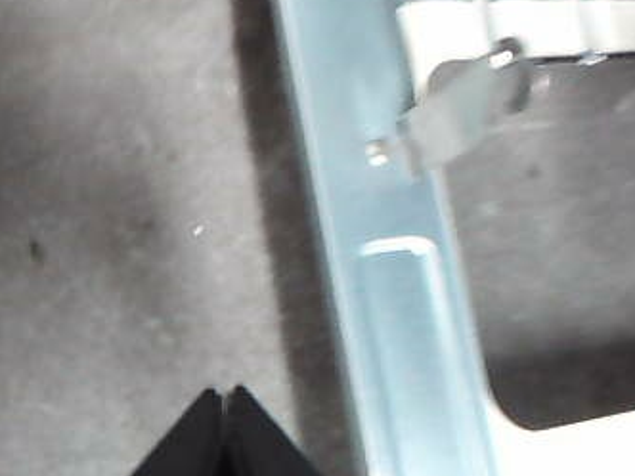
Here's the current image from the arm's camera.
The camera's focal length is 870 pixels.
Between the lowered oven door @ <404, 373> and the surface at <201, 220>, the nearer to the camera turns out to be the lowered oven door @ <404, 373>.
